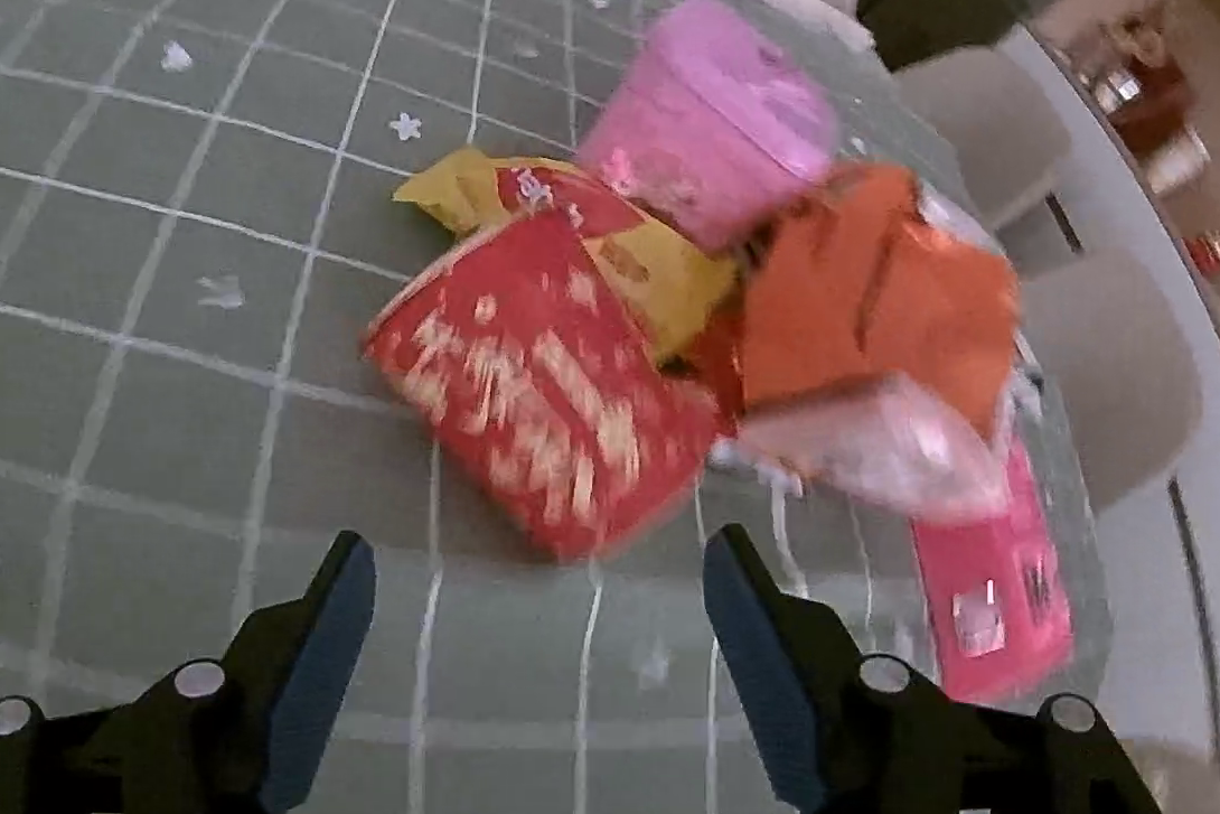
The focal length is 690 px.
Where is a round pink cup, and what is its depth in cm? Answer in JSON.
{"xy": [712, 124], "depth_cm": 22.6}
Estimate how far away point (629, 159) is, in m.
0.253
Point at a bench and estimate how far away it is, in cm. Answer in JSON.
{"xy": [40, 337], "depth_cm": 15.9}
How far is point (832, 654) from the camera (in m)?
0.079
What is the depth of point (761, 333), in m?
0.227
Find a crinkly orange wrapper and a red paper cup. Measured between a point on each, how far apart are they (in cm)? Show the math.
Crinkly orange wrapper: at (869, 292), depth ≈ 25.2 cm
Red paper cup: at (550, 399), depth ≈ 16.8 cm
Gap in the image plane ≈ 13.6 cm
Depth gap = 25.2 - 16.8 = 8.4 cm
Total distance = √(gap in the image plane² + depth gap²) = √(13.6² + 8.4²) = 16.0 cm
